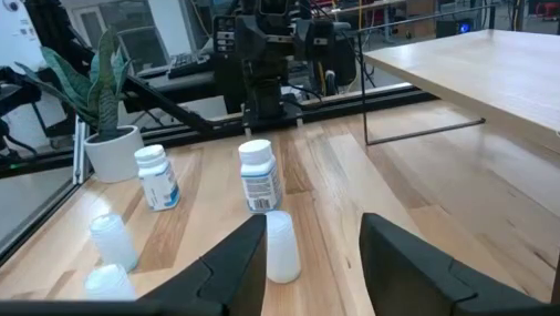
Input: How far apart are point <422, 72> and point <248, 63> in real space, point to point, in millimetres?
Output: 388
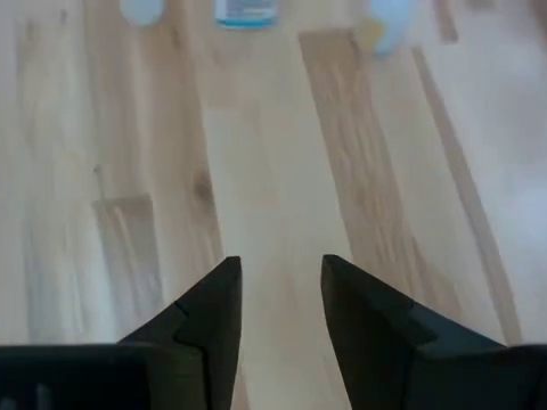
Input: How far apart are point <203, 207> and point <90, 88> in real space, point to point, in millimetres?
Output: 127
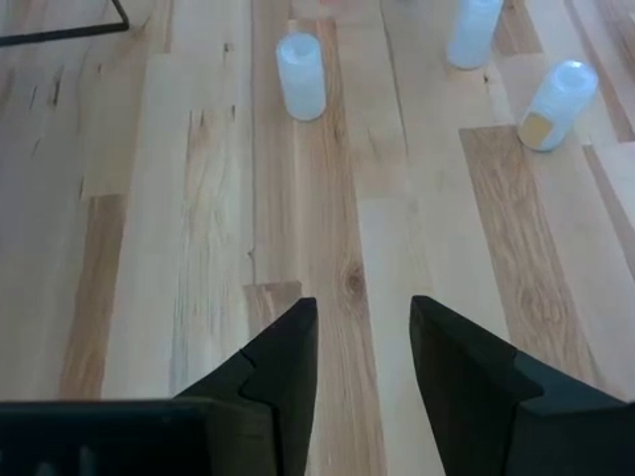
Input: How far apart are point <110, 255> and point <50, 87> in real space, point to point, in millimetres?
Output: 191
